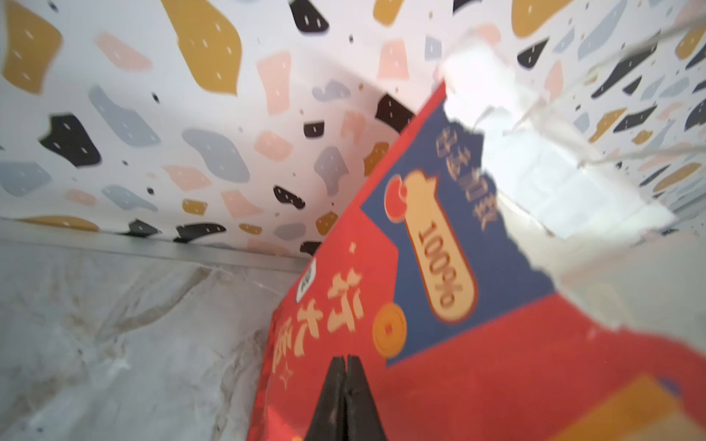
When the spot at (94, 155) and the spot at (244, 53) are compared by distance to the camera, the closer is the spot at (244, 53).
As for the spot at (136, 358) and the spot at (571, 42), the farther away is the spot at (571, 42).
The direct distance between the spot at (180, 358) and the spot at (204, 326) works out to 2.8cm.
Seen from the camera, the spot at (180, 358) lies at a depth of 19.9cm.
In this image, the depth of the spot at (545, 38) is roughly 21.4cm.
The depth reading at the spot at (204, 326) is 22.1cm.
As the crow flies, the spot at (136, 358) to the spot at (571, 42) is 43.9cm.
